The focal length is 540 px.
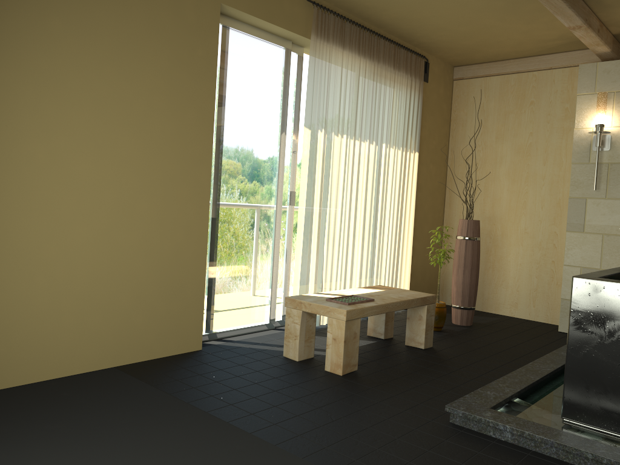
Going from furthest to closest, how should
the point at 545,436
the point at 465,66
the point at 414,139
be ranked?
1. the point at 465,66
2. the point at 414,139
3. the point at 545,436

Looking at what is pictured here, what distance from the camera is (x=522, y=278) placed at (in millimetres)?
5461

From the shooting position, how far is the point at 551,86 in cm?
530

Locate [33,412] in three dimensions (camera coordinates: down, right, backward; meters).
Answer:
(0.86, -1.26, -2.45)

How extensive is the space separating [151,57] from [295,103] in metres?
1.47

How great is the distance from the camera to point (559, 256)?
206 inches

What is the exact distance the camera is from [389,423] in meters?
2.56

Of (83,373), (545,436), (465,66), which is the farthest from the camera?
(465,66)

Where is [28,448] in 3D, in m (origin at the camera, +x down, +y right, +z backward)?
(0.88, -1.10, -2.10)

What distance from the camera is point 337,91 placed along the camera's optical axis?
4439 millimetres

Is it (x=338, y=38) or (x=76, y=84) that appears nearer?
(x=76, y=84)

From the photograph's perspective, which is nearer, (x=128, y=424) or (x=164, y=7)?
(x=128, y=424)

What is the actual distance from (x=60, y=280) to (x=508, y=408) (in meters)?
2.48

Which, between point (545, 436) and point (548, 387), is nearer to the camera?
point (545, 436)

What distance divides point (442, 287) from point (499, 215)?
3.37 feet

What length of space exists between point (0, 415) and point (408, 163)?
406 centimetres

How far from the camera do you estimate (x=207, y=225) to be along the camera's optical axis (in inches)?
141

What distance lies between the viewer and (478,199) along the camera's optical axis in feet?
19.0

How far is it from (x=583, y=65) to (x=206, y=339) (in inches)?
158

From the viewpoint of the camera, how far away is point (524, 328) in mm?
4974

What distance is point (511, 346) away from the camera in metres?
4.26

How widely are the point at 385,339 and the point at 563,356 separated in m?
1.26

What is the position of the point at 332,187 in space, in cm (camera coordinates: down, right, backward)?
(-31, 19, -447)
